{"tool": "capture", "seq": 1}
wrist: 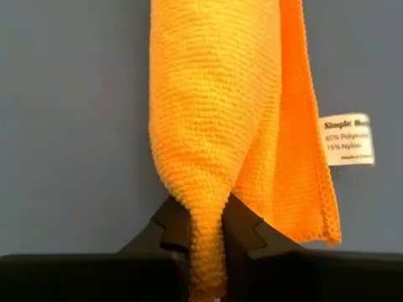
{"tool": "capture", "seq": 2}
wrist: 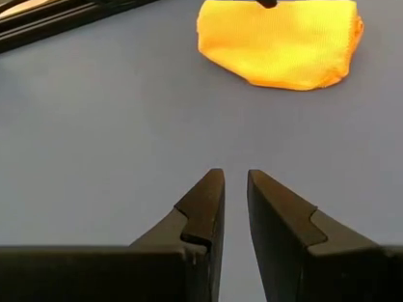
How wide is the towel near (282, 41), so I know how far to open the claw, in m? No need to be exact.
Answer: 0.09
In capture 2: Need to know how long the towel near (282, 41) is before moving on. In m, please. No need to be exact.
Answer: 0.16
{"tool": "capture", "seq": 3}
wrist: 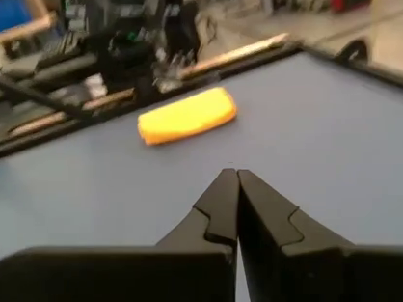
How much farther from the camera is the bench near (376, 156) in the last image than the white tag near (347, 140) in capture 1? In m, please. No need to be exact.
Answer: 0.27
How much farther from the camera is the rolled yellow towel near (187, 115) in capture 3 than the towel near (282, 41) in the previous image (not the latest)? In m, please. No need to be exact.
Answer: 0.24
